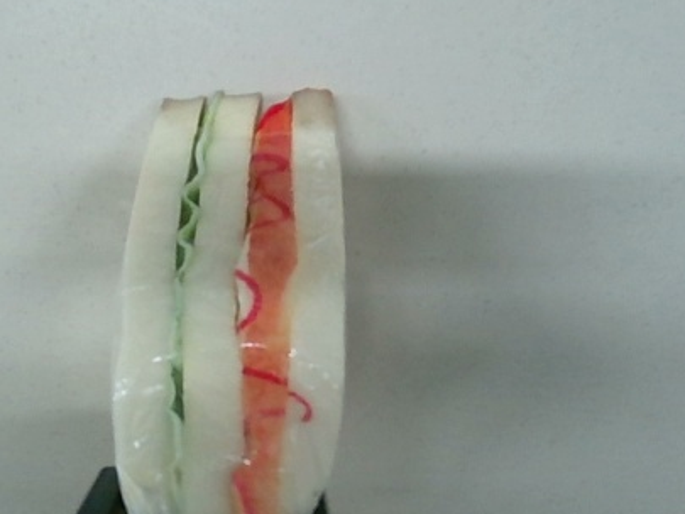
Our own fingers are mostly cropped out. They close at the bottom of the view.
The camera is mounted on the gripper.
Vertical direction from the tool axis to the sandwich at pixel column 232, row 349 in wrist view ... up
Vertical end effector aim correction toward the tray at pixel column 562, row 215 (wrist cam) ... up
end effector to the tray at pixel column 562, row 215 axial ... 3.8 centimetres
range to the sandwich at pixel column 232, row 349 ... 13.4 centimetres
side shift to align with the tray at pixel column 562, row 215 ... right: 10.0 centimetres
